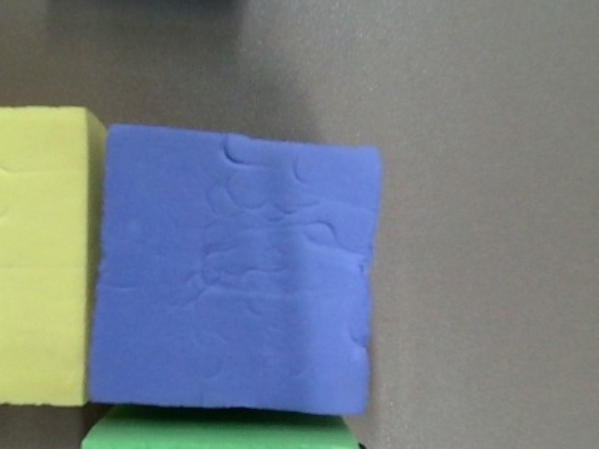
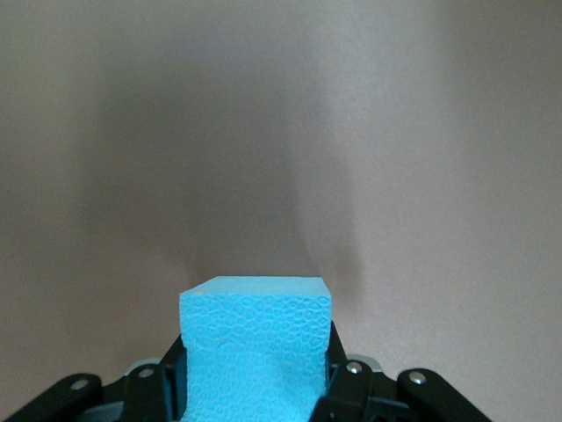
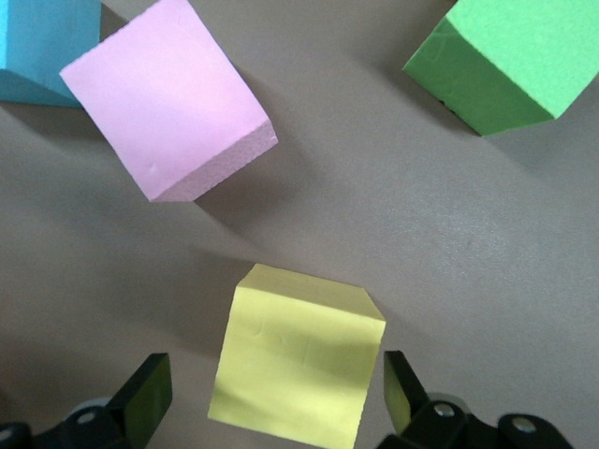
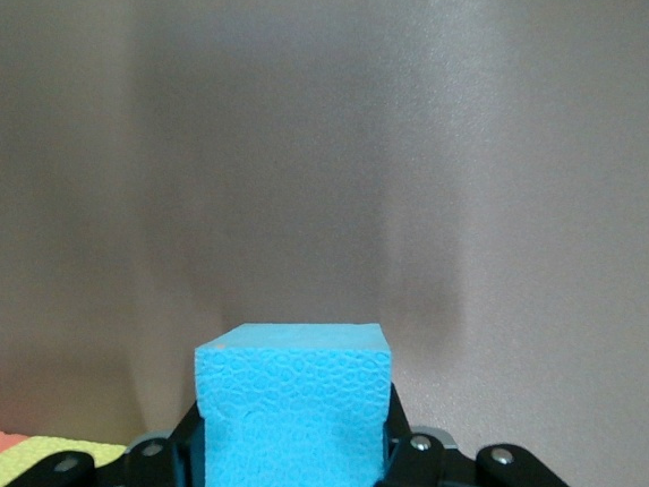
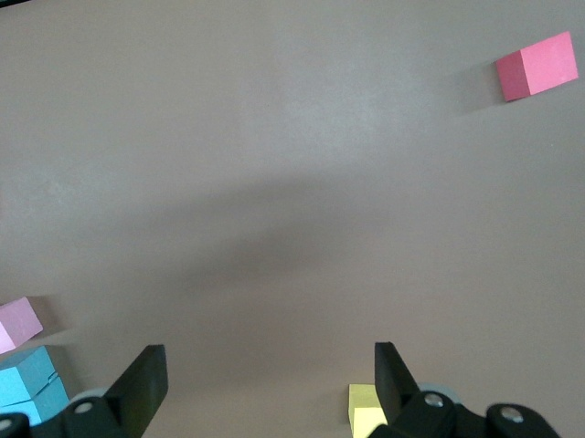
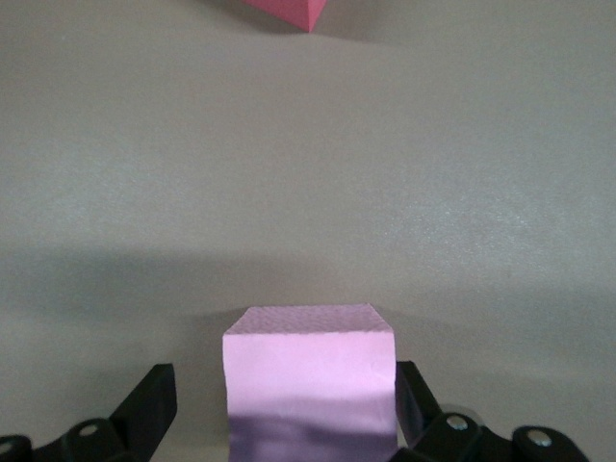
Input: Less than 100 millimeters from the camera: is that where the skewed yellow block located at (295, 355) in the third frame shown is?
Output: No.
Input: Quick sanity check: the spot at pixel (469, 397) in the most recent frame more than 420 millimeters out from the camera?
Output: No.
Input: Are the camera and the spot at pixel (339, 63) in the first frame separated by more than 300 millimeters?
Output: No.
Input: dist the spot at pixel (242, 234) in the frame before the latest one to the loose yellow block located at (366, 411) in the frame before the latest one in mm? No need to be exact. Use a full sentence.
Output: distance from the spot at pixel (242, 234) in the frame before the latest one to the loose yellow block located at (366, 411) in the frame before the latest one is roughly 332 millimeters
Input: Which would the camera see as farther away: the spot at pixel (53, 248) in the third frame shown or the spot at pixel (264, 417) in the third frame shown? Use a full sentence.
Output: Between the spot at pixel (53, 248) in the third frame shown and the spot at pixel (264, 417) in the third frame shown, the greater distance from the camera belongs to the spot at pixel (53, 248) in the third frame shown.
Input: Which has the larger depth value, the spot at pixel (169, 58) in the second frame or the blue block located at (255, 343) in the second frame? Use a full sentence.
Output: Of the pair the spot at pixel (169, 58) in the second frame and the blue block located at (255, 343) in the second frame, the one farther out is the spot at pixel (169, 58) in the second frame.
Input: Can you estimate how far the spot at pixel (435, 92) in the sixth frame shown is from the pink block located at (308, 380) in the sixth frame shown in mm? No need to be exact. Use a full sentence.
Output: The distance separating the pink block located at (308, 380) in the sixth frame shown and the spot at pixel (435, 92) in the sixth frame shown is roughly 151 millimeters.
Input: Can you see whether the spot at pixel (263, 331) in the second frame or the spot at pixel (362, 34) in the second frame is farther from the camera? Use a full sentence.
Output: As for the spot at pixel (263, 331) in the second frame and the spot at pixel (362, 34) in the second frame, the farther away is the spot at pixel (362, 34) in the second frame.
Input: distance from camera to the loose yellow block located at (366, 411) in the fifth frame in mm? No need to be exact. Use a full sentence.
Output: The loose yellow block located at (366, 411) in the fifth frame has a depth from the camera of 541 millimeters.
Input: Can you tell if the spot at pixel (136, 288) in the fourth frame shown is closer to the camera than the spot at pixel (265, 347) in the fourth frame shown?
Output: No.
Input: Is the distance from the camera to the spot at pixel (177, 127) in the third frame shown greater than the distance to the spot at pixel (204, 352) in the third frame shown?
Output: No.
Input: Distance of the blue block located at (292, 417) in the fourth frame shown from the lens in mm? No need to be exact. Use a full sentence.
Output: By my estimate, the blue block located at (292, 417) in the fourth frame shown is 128 millimeters from the camera.
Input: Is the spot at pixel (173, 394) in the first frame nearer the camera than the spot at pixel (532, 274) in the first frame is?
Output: Yes.
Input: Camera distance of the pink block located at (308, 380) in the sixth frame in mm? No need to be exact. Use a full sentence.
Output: Looking through the camera, the pink block located at (308, 380) in the sixth frame is about 121 millimeters away.
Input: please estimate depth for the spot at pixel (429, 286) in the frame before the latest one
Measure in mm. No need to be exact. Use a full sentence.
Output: The depth of the spot at pixel (429, 286) in the frame before the latest one is 559 millimeters.
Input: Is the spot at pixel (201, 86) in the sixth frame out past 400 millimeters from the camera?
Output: No.
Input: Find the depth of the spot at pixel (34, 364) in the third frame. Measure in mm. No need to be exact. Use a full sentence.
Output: The camera is separated from the spot at pixel (34, 364) in the third frame by 211 millimeters.
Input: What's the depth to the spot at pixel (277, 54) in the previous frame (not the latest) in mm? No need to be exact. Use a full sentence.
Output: The spot at pixel (277, 54) in the previous frame (not the latest) sits 500 millimeters from the camera.
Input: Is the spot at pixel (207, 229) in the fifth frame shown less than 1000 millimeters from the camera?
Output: Yes.
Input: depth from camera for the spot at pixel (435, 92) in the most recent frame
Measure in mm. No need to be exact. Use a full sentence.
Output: The camera sees the spot at pixel (435, 92) in the most recent frame at a depth of 188 millimeters.
